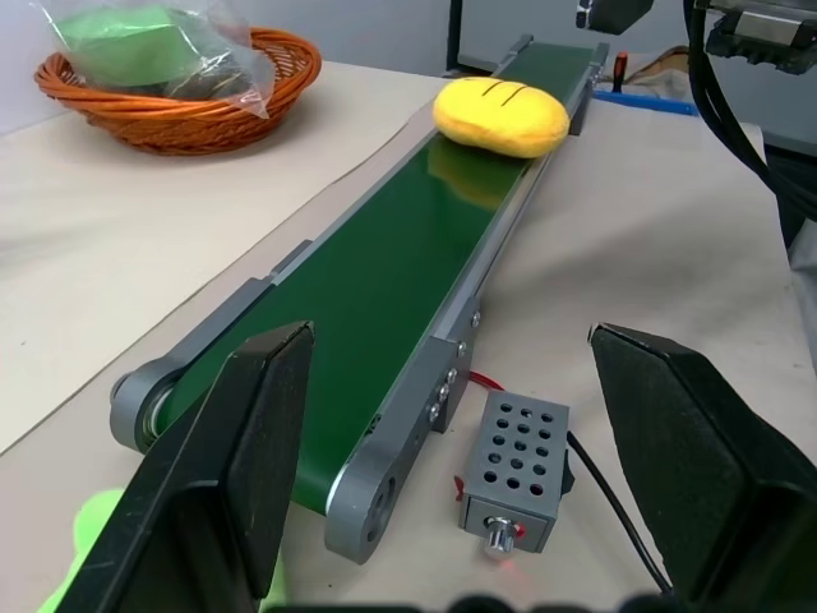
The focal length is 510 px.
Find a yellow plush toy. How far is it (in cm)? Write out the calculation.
Pixel: (501, 115)
Endpoints: (434, 99), (566, 132)
Apparent size = sqrt((566 - 434)**2 + (132 - 99)**2) = 136 px
Real size ~ 9.9 cm
Distance = focal length * real size / apparent size = 510 * 9.9 / 136 = 37.1 cm
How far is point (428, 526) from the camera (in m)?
0.221
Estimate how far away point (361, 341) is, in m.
0.214
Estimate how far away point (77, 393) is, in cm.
27.8
